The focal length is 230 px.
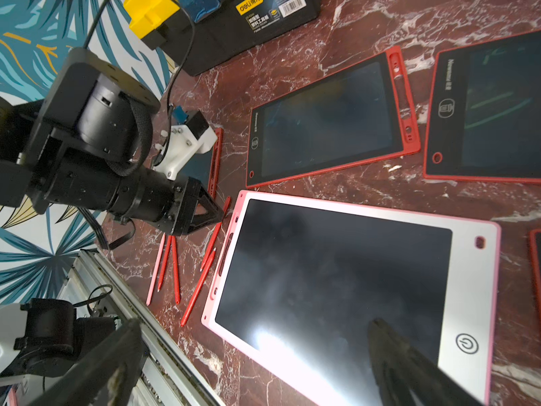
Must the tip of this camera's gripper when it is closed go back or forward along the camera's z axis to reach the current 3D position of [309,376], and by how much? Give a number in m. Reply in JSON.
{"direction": "forward", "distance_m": 0.139}

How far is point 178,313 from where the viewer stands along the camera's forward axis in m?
0.35

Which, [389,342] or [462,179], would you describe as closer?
[389,342]

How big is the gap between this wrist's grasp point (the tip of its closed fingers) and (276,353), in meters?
0.19

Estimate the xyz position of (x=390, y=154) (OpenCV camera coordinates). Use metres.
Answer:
(0.132, -0.051, 0.263)

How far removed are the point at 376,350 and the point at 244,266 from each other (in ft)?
0.76

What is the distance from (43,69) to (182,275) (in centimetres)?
52.8

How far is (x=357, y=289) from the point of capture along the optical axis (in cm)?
23.8

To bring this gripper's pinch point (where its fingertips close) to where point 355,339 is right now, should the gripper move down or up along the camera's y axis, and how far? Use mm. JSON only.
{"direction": "down", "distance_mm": 71}

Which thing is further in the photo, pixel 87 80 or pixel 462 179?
pixel 462 179

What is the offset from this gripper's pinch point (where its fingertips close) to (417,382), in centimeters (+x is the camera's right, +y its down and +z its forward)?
(5.1, 0.0, -2.4)

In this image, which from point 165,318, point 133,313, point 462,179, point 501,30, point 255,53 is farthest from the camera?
point 255,53

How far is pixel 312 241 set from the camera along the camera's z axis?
0.904 ft

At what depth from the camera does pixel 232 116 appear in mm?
429

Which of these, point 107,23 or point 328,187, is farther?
point 107,23

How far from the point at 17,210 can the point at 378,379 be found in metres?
0.72

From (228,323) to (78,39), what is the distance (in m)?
0.67

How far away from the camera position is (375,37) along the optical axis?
0.32 m

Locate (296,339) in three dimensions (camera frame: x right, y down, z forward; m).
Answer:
(0.027, 0.136, 0.251)

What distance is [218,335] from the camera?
0.992ft

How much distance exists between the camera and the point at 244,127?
400 mm

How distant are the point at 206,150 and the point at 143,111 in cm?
12.3

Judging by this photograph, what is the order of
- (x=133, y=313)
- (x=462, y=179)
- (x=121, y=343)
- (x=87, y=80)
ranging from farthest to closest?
1. (x=133, y=313)
2. (x=462, y=179)
3. (x=87, y=80)
4. (x=121, y=343)

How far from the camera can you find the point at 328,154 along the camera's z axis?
0.30 meters

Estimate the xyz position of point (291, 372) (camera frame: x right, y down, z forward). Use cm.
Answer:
(2.1, 16.5, 24.3)

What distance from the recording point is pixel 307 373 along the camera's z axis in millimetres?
236

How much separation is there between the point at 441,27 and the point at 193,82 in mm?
481
